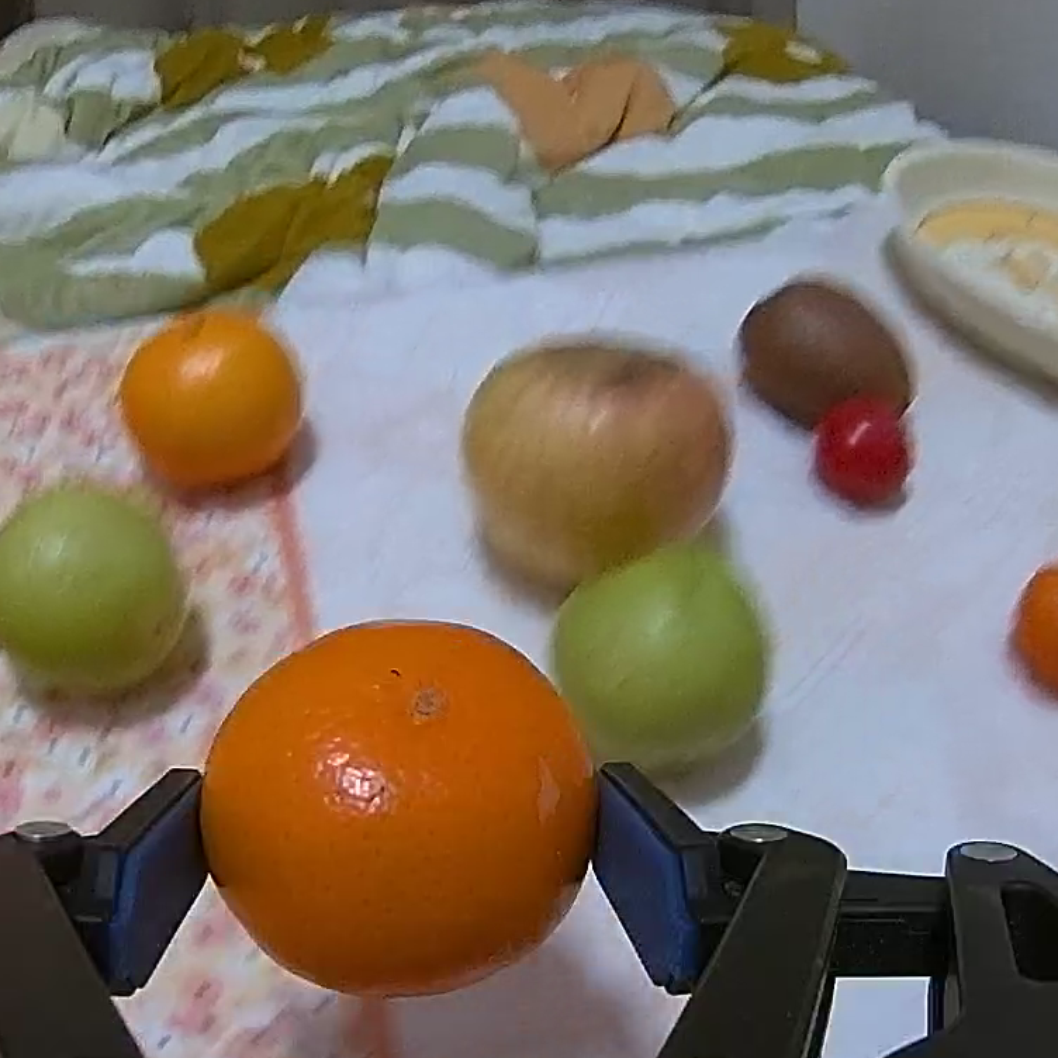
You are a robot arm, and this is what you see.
Q1. Is pulling the large orange @ (x=401, y=780) to the right in the photo a way to move it away from the cherry tomato @ (x=863, y=456)?
A1. no

Q2. Measuring x from the photo's centre, increasing to the left, is the cream plate @ (x=1050, y=259)'s horizontal error negative or positive?
A2. negative

Q3. Reading the objects left to right like words in a sentence, does the large orange @ (x=401, y=780) come after or before the cherry tomato @ (x=863, y=456)?
A3. before

Q4. Would the cream plate @ (x=1050, y=259) be on the left or right hand side of a person facing the camera head-on?
A4. left

